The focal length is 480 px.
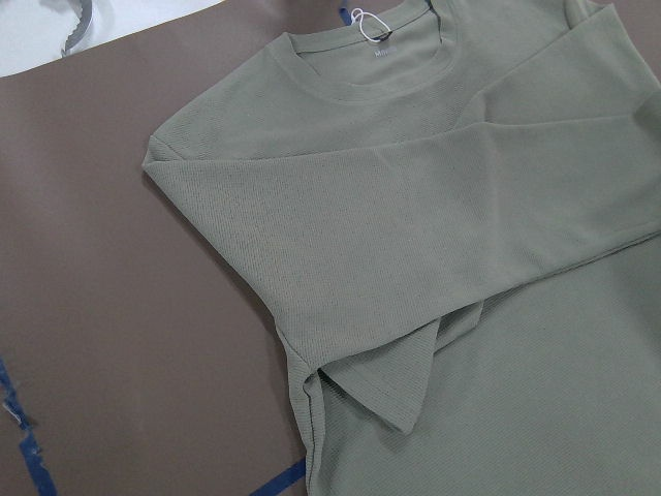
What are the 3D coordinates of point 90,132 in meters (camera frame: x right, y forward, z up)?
(-0.201, 0.401, 0.099)

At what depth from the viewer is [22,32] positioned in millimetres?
553

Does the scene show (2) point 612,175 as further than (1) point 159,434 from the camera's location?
Yes

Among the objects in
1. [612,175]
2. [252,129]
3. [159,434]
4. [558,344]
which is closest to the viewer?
[159,434]

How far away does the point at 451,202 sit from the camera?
1.383 ft

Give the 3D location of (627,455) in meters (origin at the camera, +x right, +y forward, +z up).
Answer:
(0.224, 0.360, -0.154)

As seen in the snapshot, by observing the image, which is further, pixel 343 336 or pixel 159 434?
pixel 343 336

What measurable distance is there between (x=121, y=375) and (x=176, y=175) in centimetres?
16.2

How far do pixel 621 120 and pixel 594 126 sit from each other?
3.4cm

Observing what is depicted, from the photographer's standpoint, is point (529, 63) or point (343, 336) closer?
point (343, 336)

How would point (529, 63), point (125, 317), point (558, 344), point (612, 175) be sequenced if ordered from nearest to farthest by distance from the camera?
1. point (125, 317)
2. point (558, 344)
3. point (612, 175)
4. point (529, 63)

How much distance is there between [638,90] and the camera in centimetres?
50.6

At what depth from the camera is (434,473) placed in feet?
1.11

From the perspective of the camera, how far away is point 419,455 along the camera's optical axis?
342 millimetres

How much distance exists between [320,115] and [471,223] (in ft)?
0.55

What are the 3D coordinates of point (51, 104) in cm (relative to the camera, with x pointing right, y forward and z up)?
(-23.7, 40.6, 12.4)

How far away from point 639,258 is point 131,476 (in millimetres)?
444

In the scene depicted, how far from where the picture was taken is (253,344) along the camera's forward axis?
0.36 m

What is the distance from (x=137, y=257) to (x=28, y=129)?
0.488 feet

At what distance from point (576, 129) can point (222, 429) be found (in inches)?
16.69

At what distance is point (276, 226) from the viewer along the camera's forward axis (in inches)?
15.41

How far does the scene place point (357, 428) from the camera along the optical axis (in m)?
0.34

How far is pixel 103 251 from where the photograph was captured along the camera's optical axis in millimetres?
366
